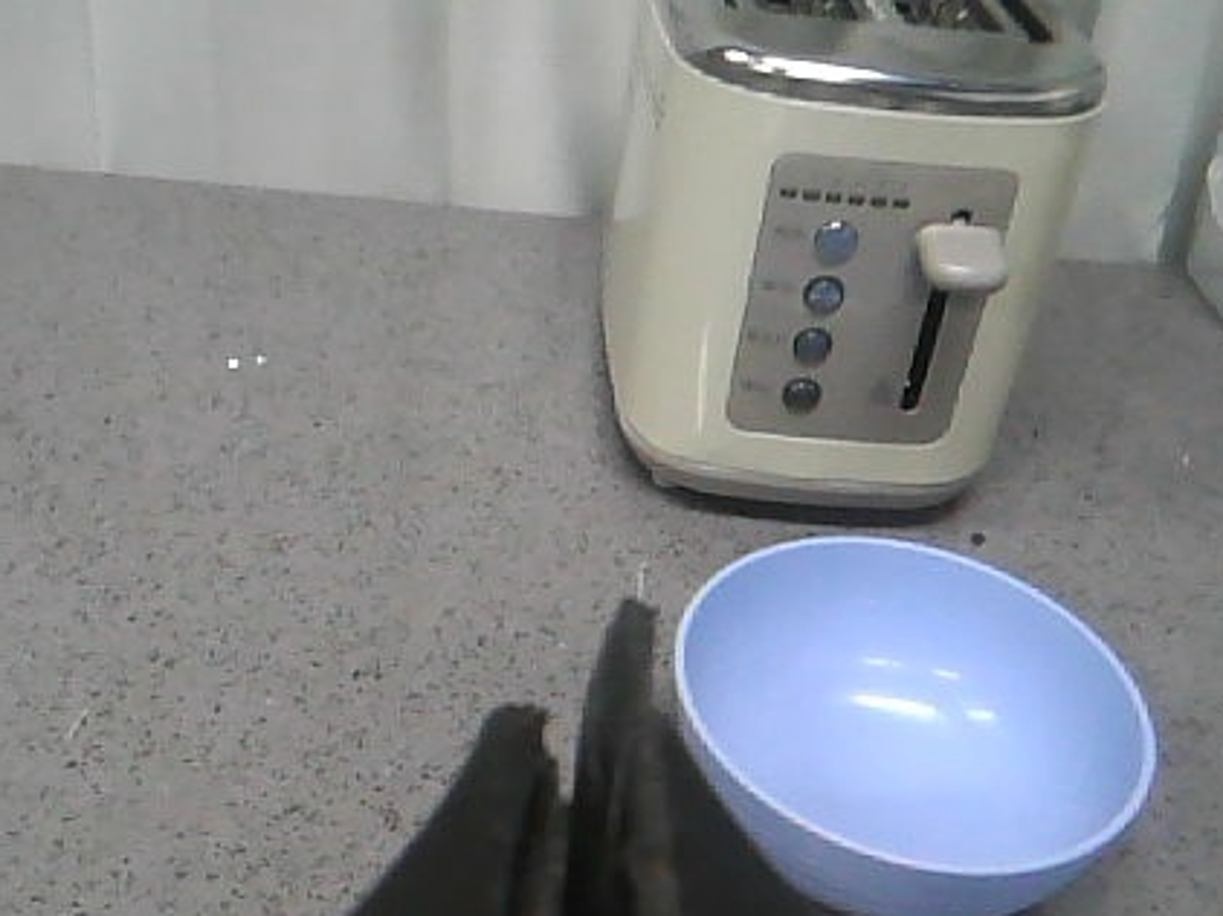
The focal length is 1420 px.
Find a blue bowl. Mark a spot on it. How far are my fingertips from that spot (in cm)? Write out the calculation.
Where the fingertips would meet: pixel (587, 902), depth ~ 11.6 cm
Blue bowl: pixel (917, 729), depth ~ 44.8 cm
Ahead = object depth - fingertip depth = 44.8 - 11.6 = 33.2 cm
Right of the fingertips ~ 10.2 cm
Down from the fingertips ~ 4.0 cm
Straight-line distance = sqrt(ahead**2 + right**2 + down**2) = sqrt(33.2**2 + 10.2**2 + 4.0**2) = 35.0 cm
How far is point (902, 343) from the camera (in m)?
0.496
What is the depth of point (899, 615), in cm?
45.5
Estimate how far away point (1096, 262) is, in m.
0.766
